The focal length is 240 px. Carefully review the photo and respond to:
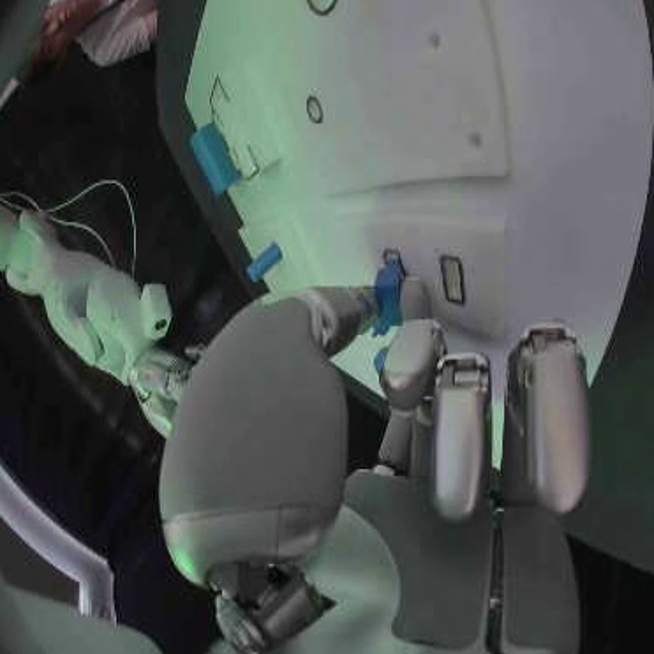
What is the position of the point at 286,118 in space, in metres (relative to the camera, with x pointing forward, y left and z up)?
(0.133, 0.030, 0.106)

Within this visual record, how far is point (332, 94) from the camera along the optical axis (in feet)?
0.312

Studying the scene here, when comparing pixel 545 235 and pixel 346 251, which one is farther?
pixel 346 251

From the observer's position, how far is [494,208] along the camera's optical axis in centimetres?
7.5

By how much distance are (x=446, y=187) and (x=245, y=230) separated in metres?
0.281

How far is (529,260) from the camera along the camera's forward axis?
7.4cm

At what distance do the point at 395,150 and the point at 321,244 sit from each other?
0.349 feet

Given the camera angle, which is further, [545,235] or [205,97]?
[205,97]

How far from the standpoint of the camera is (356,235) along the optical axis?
0.150 meters

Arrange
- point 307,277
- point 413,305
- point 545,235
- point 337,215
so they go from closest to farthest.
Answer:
1. point 545,235
2. point 413,305
3. point 337,215
4. point 307,277

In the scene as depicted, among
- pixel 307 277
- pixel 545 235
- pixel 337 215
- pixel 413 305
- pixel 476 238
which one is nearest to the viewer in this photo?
pixel 545 235

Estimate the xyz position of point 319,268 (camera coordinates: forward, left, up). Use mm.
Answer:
(216, 7, 42)

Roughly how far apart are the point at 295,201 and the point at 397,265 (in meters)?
0.102

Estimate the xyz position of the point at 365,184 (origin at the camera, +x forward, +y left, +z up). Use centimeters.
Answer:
(11.5, -1.8, 5.9)

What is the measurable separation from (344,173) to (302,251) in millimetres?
106

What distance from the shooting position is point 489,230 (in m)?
0.079

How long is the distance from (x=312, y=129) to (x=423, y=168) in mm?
69

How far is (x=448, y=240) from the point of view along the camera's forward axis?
0.097 m

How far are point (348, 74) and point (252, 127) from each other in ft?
0.311

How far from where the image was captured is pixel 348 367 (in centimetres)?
35.9

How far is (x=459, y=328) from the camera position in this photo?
127mm

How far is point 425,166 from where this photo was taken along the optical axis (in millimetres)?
84

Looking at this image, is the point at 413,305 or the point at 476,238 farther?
the point at 413,305
